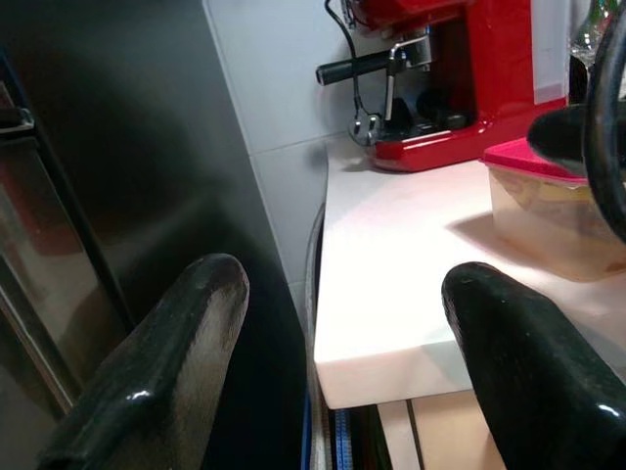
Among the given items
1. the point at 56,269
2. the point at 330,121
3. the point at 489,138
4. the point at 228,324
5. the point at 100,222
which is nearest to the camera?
the point at 228,324

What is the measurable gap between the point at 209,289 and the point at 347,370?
15.1 centimetres

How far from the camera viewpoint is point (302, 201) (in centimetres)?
81.6

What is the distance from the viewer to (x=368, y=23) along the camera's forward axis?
1.731ft

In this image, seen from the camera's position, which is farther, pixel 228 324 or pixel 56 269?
pixel 56 269

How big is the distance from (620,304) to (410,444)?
5.74 inches

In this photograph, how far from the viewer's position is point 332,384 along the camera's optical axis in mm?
213

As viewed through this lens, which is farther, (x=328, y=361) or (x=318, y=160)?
(x=318, y=160)

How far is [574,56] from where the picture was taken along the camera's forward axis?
554 millimetres

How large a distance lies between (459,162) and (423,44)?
17.3 cm

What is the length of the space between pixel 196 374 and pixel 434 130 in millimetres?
540

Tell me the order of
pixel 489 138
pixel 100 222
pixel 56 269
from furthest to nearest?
pixel 489 138, pixel 100 222, pixel 56 269

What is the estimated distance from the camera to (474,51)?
18.90 inches

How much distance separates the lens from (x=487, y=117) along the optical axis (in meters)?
0.506

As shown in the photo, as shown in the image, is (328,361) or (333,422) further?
(333,422)

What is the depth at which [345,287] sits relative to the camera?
0.284m

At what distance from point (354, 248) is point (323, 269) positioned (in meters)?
0.042

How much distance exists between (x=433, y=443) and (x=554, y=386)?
0.717 feet

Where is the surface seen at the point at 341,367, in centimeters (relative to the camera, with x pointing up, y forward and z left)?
(-7.2, 21.1, -1.5)

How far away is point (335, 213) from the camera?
0.456 m

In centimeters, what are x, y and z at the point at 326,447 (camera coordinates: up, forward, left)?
(-14.0, 25.6, -0.8)

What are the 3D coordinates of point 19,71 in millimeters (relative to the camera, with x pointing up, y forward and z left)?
(96, 231, 174)

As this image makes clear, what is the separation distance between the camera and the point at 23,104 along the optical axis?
0.754 ft
